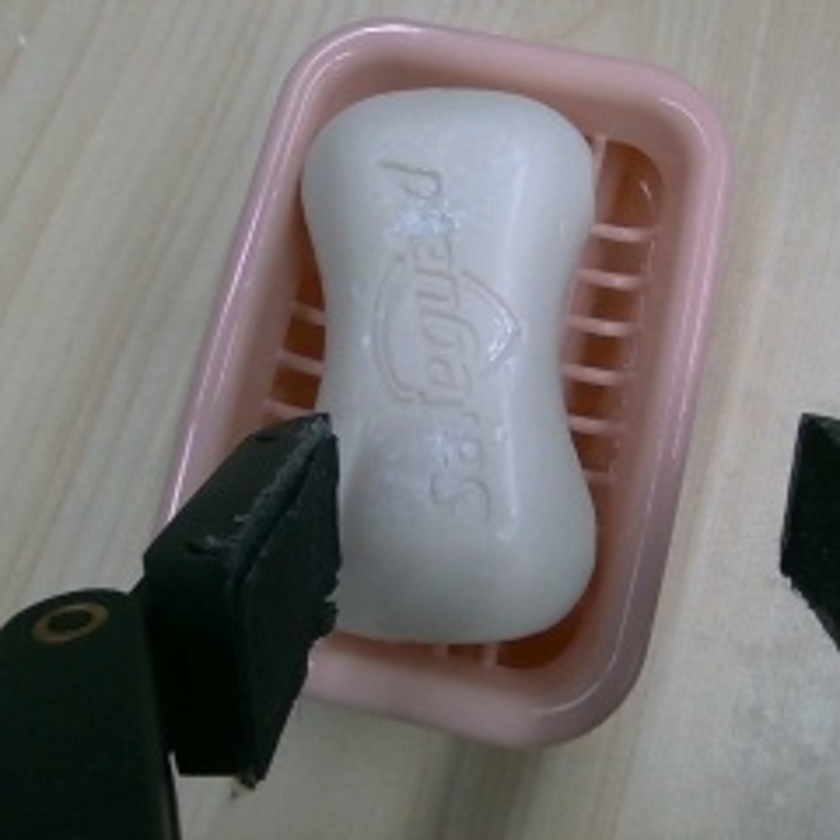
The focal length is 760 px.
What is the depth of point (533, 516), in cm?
11.5
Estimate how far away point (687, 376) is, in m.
0.131
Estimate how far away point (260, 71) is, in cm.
17.7
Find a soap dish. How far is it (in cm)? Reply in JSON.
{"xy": [526, 691], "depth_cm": 12.3}
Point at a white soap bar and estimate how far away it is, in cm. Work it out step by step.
Location: (449, 180)
Edge pixels: (448, 92), (448, 642)
Apparent size = 642 − 92 = 550 px
Physical size ≈ 9.0 cm
Depth = focal length × physical size / apparent size = 760 × 9.0 / 550 = 12.4 cm
